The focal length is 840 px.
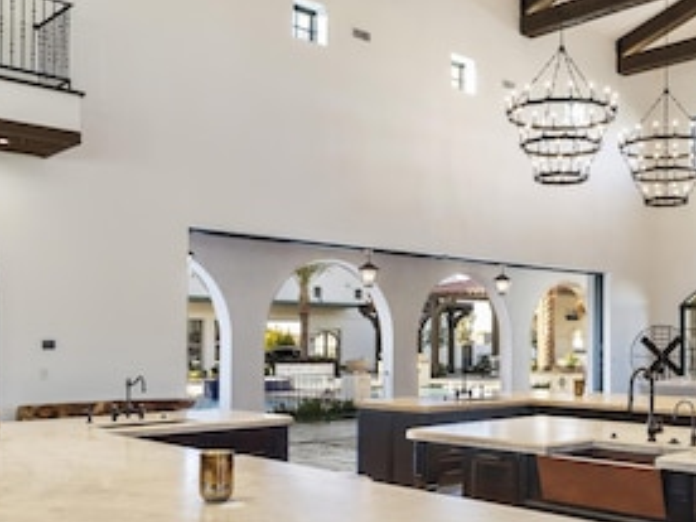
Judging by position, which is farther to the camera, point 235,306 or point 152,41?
point 235,306

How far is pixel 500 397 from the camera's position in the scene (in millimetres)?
7852

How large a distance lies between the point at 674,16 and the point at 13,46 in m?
10.1

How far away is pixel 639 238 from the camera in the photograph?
1487 centimetres

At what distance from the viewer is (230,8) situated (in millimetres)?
10141

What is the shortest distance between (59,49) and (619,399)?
619 centimetres

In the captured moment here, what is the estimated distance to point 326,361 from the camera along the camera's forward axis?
18.6 metres

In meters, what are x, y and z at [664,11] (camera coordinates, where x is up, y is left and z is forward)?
(4.20, -5.33, 13.85)

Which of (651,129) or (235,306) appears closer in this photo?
(235,306)

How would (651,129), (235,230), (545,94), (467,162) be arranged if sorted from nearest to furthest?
(545,94) < (235,230) < (467,162) < (651,129)

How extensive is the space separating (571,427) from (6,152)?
20.2 ft

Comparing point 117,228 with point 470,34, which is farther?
point 470,34

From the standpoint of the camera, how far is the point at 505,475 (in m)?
4.50

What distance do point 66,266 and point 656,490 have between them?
6.85 meters

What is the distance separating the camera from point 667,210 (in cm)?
1510

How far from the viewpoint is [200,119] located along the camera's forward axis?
32.2 ft

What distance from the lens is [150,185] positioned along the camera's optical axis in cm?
940

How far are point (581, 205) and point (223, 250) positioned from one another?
19.3ft

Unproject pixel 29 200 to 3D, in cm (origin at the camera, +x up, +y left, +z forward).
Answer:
(54, 295, 871)

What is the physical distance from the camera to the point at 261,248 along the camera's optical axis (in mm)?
12521

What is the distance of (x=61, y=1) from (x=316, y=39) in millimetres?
3124

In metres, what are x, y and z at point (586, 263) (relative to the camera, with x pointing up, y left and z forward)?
(-0.04, -4.05, 13.86)

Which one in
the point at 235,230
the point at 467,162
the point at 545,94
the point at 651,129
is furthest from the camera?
the point at 651,129
